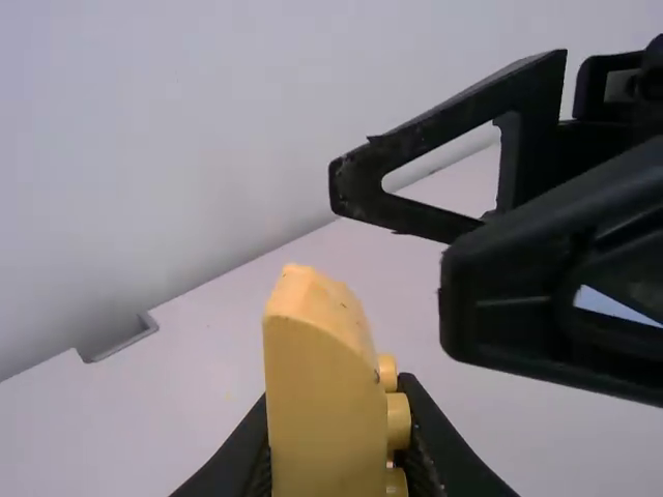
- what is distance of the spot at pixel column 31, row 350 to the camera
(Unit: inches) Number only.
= 14.1
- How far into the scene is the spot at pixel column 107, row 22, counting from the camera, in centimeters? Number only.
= 29.9
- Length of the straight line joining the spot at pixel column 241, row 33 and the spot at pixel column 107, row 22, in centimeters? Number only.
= 11.8
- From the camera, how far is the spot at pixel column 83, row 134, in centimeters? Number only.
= 31.9
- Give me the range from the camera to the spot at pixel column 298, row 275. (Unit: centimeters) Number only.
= 7.6
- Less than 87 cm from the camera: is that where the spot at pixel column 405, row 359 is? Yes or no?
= Yes.
